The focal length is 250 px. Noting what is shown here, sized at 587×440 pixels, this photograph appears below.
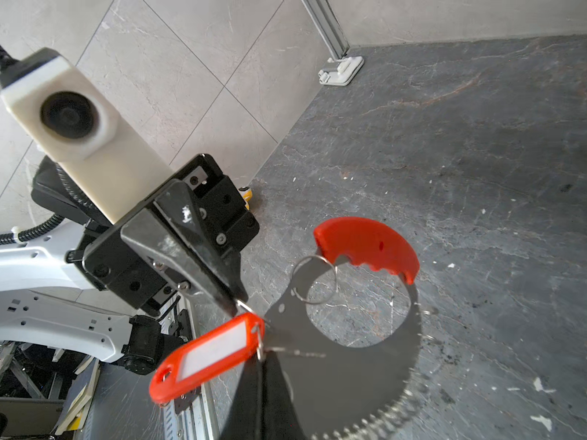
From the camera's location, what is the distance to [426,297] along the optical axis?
306 mm

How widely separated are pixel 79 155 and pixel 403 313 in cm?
33.7

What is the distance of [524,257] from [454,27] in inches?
15.14

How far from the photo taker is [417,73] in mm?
468

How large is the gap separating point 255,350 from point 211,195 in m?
0.112

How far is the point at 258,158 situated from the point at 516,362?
25.77 inches

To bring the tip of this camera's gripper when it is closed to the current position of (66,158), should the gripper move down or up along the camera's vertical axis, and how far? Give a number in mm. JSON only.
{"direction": "up", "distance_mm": 78}

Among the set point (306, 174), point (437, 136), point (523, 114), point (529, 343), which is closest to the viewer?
point (529, 343)

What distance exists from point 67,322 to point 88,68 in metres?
0.470

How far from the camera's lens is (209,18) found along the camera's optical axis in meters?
0.534

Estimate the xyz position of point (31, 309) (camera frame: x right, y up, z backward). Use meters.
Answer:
(-0.381, -0.122, -0.314)

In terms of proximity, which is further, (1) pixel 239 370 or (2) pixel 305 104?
(2) pixel 305 104

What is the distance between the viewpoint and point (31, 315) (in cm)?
31.1

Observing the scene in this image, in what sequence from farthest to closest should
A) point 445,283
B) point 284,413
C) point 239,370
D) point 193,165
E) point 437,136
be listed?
1. point 239,370
2. point 437,136
3. point 445,283
4. point 193,165
5. point 284,413

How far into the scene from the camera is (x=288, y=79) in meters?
0.682

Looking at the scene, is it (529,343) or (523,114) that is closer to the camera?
(529,343)

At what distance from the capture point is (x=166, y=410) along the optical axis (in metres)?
0.475

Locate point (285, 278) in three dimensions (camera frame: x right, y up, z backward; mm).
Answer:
(-17, -99, -445)

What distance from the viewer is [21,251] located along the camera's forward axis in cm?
23.0

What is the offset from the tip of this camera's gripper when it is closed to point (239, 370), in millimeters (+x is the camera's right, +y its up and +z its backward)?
(-82, -192, -323)

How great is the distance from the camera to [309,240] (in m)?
0.452

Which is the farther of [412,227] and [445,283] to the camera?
[412,227]

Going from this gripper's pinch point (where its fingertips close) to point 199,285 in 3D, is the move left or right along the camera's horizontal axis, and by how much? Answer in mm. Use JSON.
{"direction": "left", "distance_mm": 28}

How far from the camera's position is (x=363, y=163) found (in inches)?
17.84

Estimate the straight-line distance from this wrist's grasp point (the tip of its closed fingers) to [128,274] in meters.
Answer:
0.102

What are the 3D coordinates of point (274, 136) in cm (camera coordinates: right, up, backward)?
(-6.2, 23.3, -73.8)

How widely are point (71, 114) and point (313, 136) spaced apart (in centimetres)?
52.0
